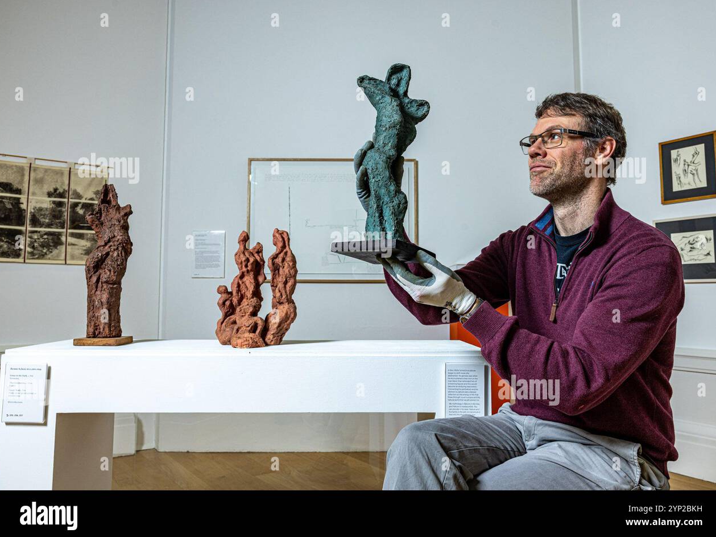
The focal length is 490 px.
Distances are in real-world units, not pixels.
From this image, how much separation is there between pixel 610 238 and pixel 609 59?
2.86m

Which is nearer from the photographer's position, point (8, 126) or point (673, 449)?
point (673, 449)

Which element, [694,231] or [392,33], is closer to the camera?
[694,231]

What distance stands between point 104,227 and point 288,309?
89cm

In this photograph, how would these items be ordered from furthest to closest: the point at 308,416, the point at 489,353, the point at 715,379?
the point at 308,416 → the point at 715,379 → the point at 489,353

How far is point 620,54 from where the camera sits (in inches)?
146

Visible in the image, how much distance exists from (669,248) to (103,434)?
2.43 meters

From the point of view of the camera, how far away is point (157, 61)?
4006 millimetres

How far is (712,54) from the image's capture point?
3.15 m

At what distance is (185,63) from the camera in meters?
4.01

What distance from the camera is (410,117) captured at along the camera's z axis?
1898mm

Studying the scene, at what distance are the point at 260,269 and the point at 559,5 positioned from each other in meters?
3.62

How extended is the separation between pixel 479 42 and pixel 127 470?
4131 mm

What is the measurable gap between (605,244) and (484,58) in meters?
2.94

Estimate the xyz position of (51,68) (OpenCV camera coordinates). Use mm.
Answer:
(-2278, -1485, 3676)

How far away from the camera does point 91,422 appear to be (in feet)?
7.15

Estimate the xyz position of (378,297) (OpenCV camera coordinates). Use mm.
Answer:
(164, 231, 3946)

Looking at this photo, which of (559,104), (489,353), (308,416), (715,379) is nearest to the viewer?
(489,353)

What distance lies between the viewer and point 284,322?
7.01 feet

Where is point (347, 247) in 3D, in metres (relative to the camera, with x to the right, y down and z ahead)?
(-0.04, -0.07, 1.75)

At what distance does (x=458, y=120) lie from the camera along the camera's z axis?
4.03m

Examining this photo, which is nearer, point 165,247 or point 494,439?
point 494,439

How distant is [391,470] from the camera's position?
60.1 inches
